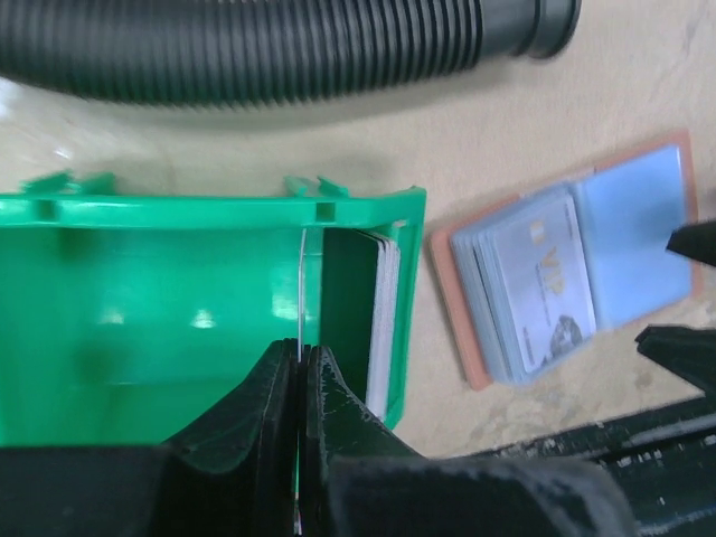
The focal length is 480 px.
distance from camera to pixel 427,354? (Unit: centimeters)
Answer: Depth: 28.4 centimeters.
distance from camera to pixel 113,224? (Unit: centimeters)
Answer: Depth: 14.9 centimeters.
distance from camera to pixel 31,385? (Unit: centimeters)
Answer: Depth: 19.3 centimeters.
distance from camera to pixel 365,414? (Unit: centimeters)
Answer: Depth: 8.8 centimeters.
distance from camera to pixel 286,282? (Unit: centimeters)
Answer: Depth: 25.0 centimeters.
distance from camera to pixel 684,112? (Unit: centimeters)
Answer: Depth: 27.9 centimeters.
